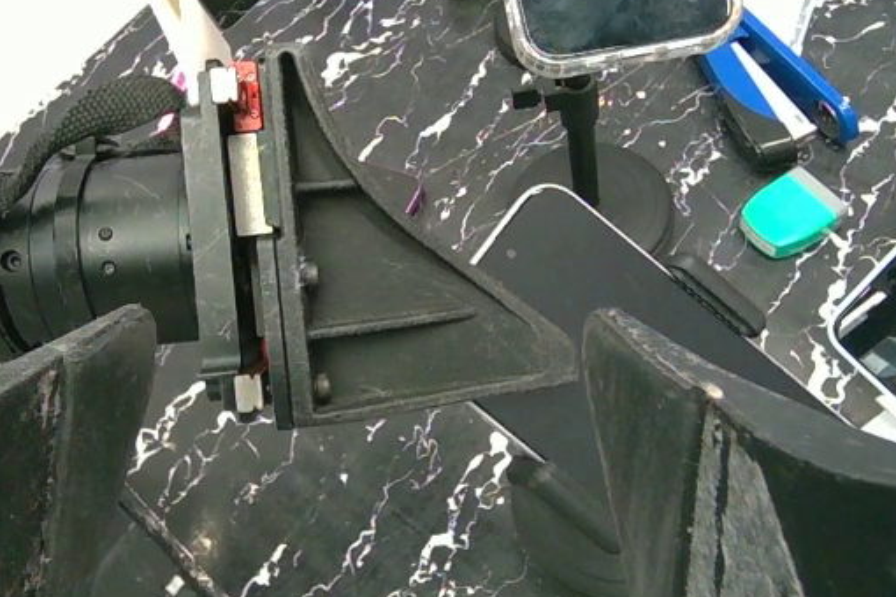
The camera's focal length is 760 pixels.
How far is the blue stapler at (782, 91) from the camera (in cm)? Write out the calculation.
True size ≈ 6.8 cm
Edges: (737, 136), (810, 65)
Apparent size = √((810 − 737)² + (136 − 65)²) = 102 px
Depth = focal length × true size / apparent size = 760 × 6.8 / 102 = 50.7 cm
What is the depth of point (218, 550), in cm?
46.9
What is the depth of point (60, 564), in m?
0.11
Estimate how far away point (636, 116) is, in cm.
56.0
